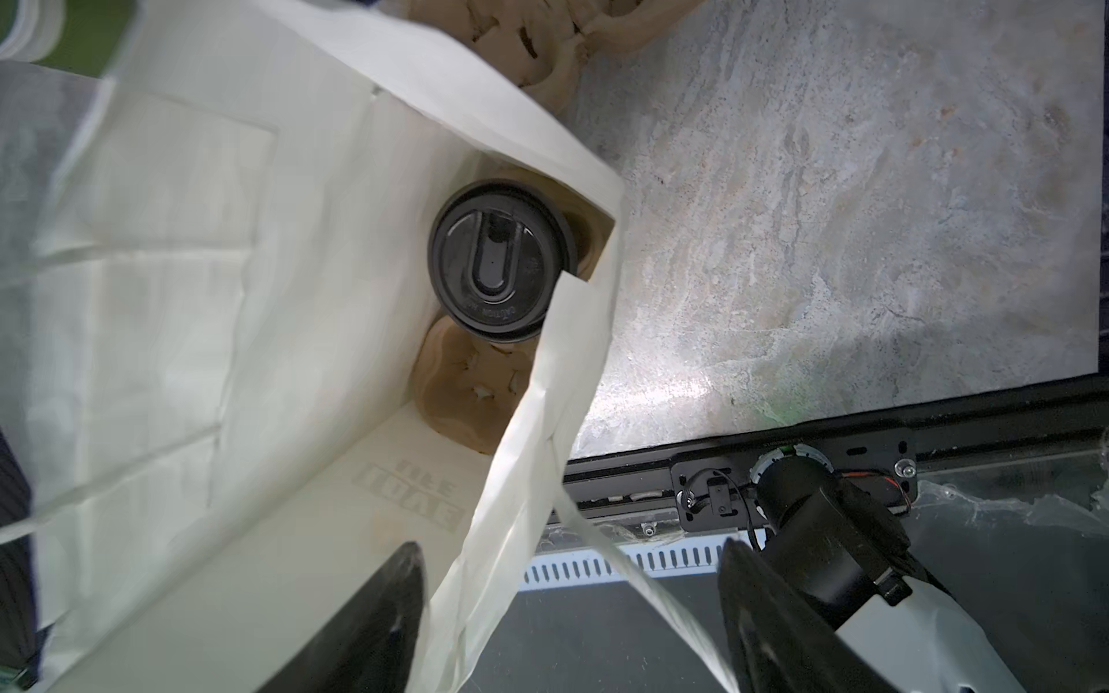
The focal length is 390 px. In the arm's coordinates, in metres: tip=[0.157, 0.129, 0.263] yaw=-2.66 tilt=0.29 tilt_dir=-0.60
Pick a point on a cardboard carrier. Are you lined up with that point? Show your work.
Cardboard carrier: pixel (468, 390)
Going straight down, the gripper lands at: (607, 337)
Gap right in the image: about -0.122 m
Gap up in the image: about -0.044 m
Image right, in the arm's axes = (cos(yaw), sin(yaw)) = (cos(-2.66), sin(-2.66)) = (-0.886, -0.463)
Image up, in the arm's axes = (-sin(yaw), cos(yaw)) = (0.463, -0.886)
Move = gap right * image right + gap up * image up = -0.122 * (-0.886, -0.463) + (-0.044) * (0.463, -0.886) = (0.088, 0.095) m
Target = tip + move = (0.157, 0.129) + (0.088, 0.095) = (0.245, 0.224) m
Length of the move = sqrt(0.088^2 + 0.095^2) = 0.129 m
Lined up (within 0.02 m)? 0.129 >= 0.02, so no
